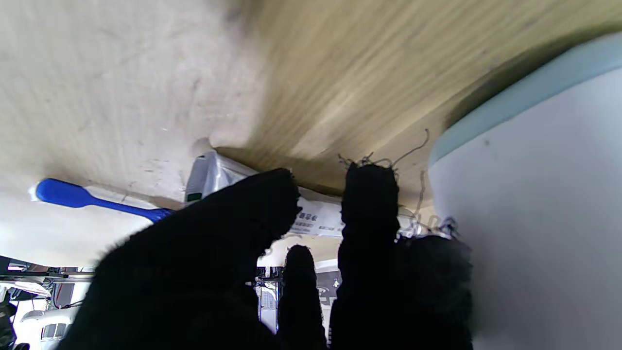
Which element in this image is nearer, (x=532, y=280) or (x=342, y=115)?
(x=532, y=280)

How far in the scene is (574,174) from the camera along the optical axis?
2.69 inches

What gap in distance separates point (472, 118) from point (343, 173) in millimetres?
74

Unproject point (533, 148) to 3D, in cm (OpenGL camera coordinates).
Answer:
(6.7, 1.1, -7.7)

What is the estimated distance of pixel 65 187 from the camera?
0.154 metres

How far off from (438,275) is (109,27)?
10.7cm

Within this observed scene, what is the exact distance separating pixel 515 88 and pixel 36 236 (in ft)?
1.472

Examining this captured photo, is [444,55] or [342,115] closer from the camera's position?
[444,55]

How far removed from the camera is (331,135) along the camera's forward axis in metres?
0.116

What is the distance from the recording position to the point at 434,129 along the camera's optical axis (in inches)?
4.43

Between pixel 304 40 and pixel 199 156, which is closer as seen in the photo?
pixel 304 40

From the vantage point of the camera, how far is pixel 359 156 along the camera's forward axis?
135 millimetres

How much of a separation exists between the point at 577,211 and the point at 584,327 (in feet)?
0.093

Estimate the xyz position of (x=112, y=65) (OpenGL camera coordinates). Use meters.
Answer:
(-0.056, 0.035, -0.076)

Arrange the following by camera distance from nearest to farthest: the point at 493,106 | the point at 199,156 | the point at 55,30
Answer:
the point at 55,30 → the point at 493,106 → the point at 199,156

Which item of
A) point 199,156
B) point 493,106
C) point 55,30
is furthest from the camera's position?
point 199,156

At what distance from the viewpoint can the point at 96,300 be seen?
0.052 metres

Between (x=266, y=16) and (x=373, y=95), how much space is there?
4.4 cm

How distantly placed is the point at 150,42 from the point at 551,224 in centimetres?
11.7

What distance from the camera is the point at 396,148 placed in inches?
5.04

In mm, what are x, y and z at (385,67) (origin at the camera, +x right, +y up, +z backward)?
(24, 35, -79)

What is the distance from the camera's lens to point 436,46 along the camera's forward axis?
0.237ft

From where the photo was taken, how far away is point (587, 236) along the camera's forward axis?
0.064 meters
